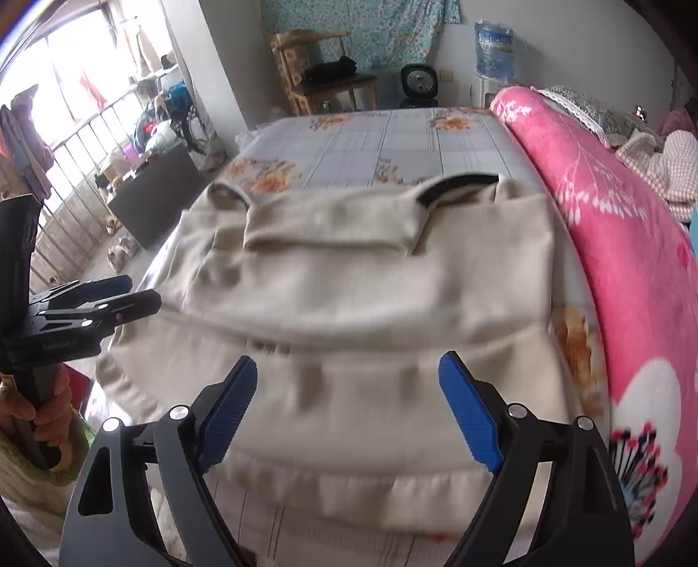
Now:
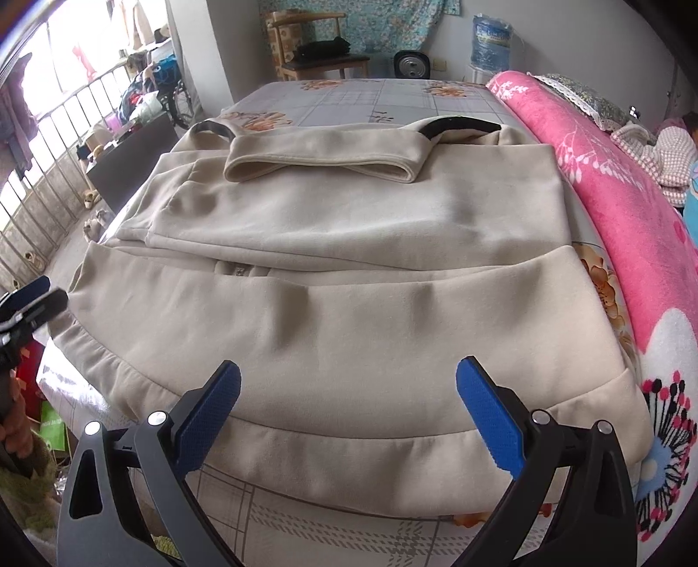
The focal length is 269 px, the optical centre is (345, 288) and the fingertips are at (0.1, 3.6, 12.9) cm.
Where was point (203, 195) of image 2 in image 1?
[227, 268]
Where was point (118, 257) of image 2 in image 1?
[159, 323]
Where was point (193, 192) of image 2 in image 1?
[218, 265]
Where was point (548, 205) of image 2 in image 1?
[535, 271]
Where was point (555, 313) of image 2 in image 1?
[519, 390]
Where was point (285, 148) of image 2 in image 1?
[296, 223]
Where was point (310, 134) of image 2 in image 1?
[318, 206]
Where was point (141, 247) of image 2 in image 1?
[178, 315]
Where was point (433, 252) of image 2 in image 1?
[419, 339]
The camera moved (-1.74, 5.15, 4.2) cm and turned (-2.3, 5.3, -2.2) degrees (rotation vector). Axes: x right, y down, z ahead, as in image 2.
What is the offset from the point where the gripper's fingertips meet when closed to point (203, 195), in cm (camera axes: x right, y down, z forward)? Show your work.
Same point in image 1: (227, 268)
Lens distortion: too large to triangulate
Depth by eye: about 22.8 cm
Right of the camera: about -14.1 cm
Down from the camera: about -9.3 cm
From the fingertips = (right, down, depth) - fingertips = (-14.1, -9.3, 22.8) - (0.1, 3.6, 12.9) = (-14.2, -12.9, 9.9) cm
Between the fingers? no
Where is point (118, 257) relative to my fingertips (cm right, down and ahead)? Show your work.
Same point in image 1: (159, 323)
Lens distortion: too large to triangulate
Depth by eye: about 19.5 cm
Right of the camera: about -22.6 cm
Down from the camera: about -3.1 cm
From the fingertips = (right, down, depth) - fingertips = (-22.6, -3.1, 19.5) - (0.1, 3.6, 12.9) = (-22.7, -6.7, 6.6) cm
Between the fingers? no
